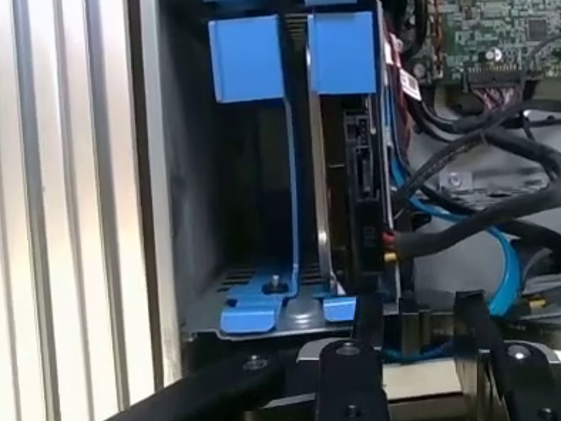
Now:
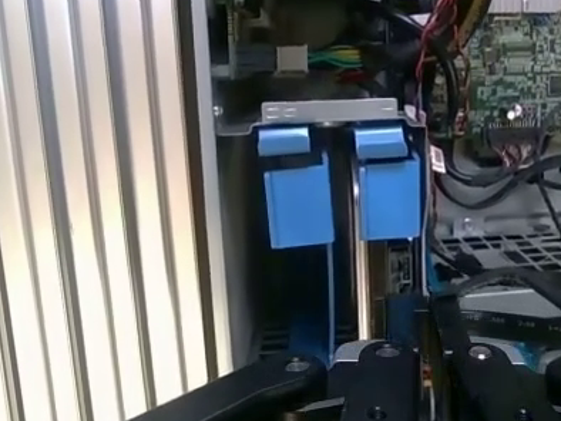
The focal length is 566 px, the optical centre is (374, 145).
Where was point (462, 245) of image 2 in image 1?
[446, 190]
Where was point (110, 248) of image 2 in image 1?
[82, 208]
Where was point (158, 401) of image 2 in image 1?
[129, 378]
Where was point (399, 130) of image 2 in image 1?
out of view
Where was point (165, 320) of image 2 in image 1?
[138, 287]
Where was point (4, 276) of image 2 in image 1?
out of view
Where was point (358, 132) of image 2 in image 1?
out of view
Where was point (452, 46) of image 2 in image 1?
out of view
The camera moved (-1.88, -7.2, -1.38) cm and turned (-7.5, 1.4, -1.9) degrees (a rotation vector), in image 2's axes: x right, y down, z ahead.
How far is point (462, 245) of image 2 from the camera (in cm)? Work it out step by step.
Match in image 1: (446, 190)
Lens distortion: small
Without the rotation = (446, 190) rotated by (7.5, -1.4, 1.9) degrees = (432, 118)
Shift in y = 118 − 245 = -127 px
Pixels from centre = 118 − 145 = -27 px
Depth = (focal length × move down − pixels from centre × move ahead) ÷ shift = (566 × (-7.2) − (-27) × (-1.38)) ÷ (-127) = (-4075.2 − 37.26) ÷ (-127) = -4112.46 ÷ (-127) = 32.4 cm
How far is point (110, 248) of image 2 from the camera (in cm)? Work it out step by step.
Match in image 1: (82, 208)
Lens distortion: small
Without the rotation = (82, 208) rotated by (7.5, -1.4, 1.9) degrees = (65, 124)
Shift in y = 124 − 248 = -124 px
Pixels from centre = 124 − 145 = -21 px
Depth = (focal length × move down − pixels from centre × move ahead) ÷ shift = (566 × (-7.2) − (-21) × (-1.38)) ÷ (-124) = (-4075.2 − 28.98) ÷ (-124) = -4104.18 ÷ (-124) = 33.1 cm
